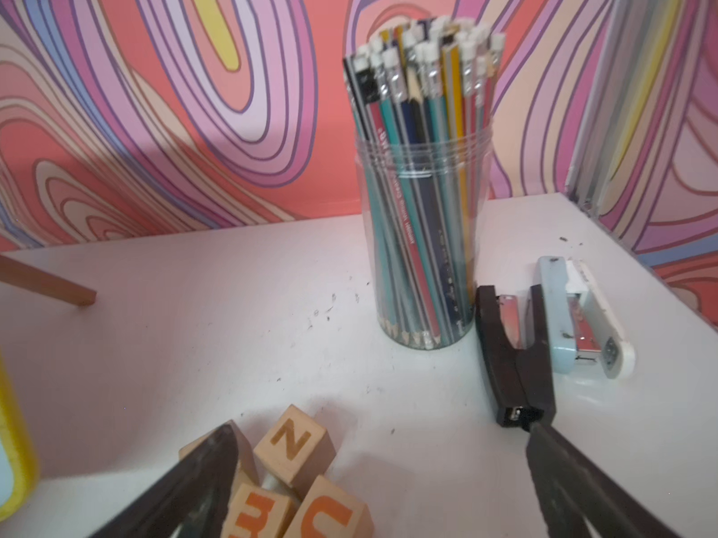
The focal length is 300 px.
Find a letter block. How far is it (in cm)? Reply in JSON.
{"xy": [294, 451], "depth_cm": 16.5}
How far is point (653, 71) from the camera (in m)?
0.33
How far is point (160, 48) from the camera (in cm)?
34.8
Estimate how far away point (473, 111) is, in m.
0.15
